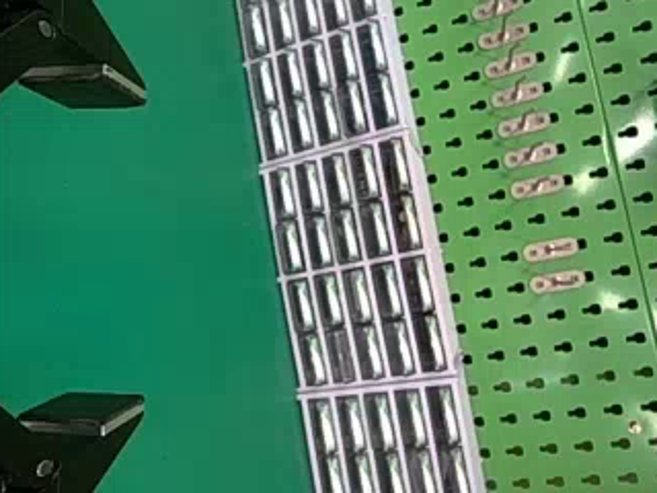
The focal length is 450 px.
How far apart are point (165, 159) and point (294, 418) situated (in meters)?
0.38

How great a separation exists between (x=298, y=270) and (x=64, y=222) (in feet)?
1.10

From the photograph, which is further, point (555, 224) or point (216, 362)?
point (555, 224)

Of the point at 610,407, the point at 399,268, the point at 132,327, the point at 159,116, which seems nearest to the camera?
the point at 132,327

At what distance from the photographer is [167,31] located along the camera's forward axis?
20.29 inches

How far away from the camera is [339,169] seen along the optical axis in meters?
0.62

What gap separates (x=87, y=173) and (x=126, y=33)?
6.67 inches

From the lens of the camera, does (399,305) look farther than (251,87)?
No

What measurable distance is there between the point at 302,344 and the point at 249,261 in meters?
0.14

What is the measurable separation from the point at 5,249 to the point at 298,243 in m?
0.38

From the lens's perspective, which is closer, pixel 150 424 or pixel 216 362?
pixel 150 424

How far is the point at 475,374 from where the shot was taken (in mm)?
695

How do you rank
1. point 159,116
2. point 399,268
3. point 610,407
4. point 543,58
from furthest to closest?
point 543,58
point 610,407
point 399,268
point 159,116

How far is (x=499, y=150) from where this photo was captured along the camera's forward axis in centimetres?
69.1

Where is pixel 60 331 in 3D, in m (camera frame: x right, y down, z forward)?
(-0.194, 0.062, 0.329)

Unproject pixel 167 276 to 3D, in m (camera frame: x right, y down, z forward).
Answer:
(-0.156, 0.029, 0.441)

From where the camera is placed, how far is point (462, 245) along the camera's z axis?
0.71 m

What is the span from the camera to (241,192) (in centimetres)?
60.4

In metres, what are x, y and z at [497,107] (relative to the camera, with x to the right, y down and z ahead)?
(0.271, -0.221, 0.694)

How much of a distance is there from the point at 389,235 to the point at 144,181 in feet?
1.00

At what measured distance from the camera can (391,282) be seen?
1.932ft

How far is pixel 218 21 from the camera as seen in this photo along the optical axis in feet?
2.08

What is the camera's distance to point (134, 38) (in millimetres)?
460
